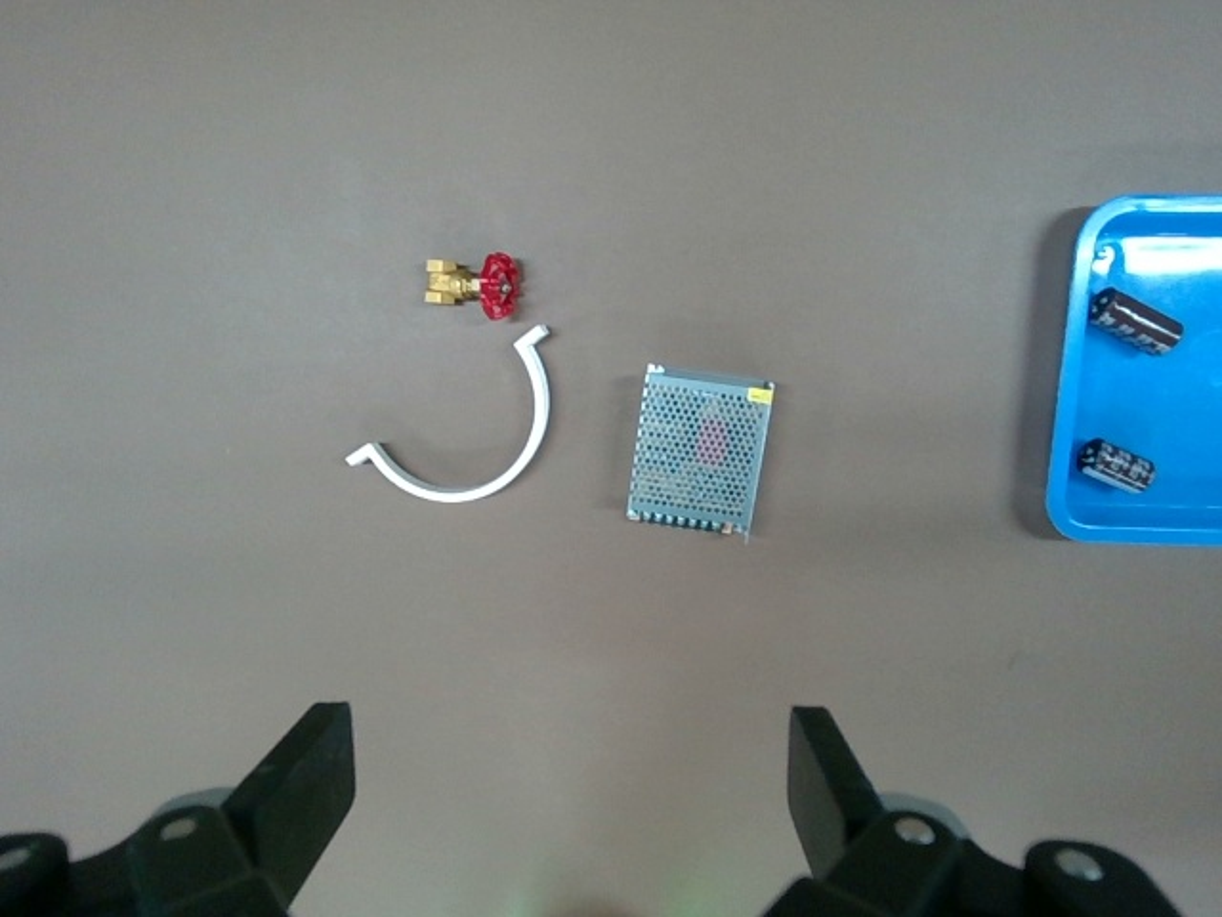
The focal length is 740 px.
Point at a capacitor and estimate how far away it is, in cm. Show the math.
Location: (1117, 314)
Opposite edges: (1091, 301), (1174, 343)
Apparent size = √((1174 - 1091)² + (343 - 301)²) = 93 px
True size ≈ 6.8 cm
Distance from the camera = focal length × true size / apparent size = 740 × 6.8 / 93 = 54.1 cm
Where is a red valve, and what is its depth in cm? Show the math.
Location: (499, 277)
Opposite edges: (499, 253), (499, 318)
Apparent size = 318 - 253 = 65 px
True size ≈ 4.9 cm
Distance from the camera = focal length × true size / apparent size = 740 × 4.9 / 65 = 55.8 cm
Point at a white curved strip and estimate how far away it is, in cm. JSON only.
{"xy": [371, 453], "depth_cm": 61.3}
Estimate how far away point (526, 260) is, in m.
0.600
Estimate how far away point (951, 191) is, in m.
0.574
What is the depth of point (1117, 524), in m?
0.589
